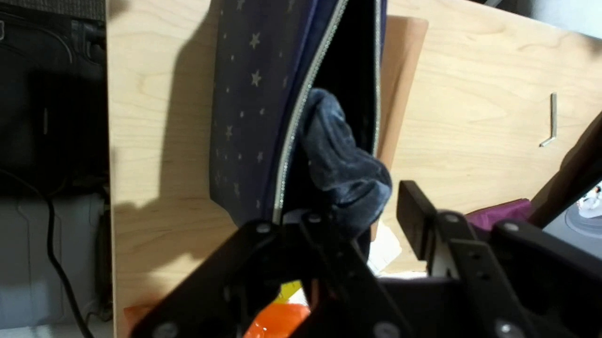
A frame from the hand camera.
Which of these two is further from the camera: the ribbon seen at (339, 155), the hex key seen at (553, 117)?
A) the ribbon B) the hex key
B) the hex key

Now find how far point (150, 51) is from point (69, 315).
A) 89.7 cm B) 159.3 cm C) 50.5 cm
A) 89.7 cm

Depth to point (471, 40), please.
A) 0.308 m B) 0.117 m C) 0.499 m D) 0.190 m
A) 0.308 m

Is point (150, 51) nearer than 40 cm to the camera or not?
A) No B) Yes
B) Yes

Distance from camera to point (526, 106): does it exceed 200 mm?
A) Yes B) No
A) Yes

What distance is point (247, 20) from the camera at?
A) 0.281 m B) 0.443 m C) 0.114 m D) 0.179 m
D) 0.179 m

